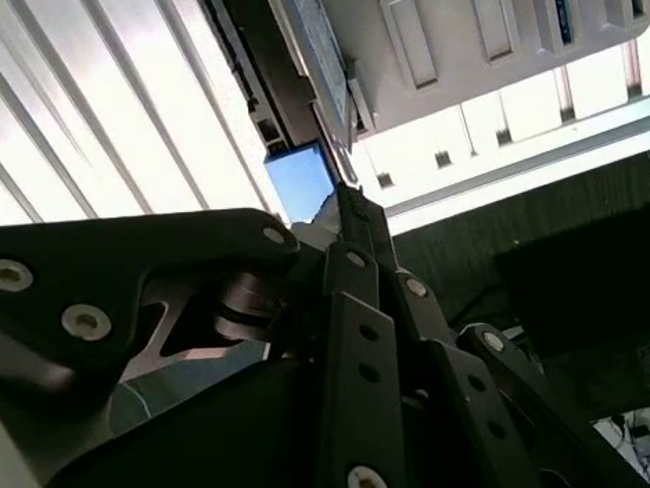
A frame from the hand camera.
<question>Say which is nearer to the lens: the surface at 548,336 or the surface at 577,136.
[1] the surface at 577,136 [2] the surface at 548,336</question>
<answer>1</answer>
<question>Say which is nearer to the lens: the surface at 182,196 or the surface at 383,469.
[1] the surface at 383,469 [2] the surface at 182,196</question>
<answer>1</answer>
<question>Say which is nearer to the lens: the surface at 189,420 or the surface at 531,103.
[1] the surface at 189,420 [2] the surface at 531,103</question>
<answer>1</answer>
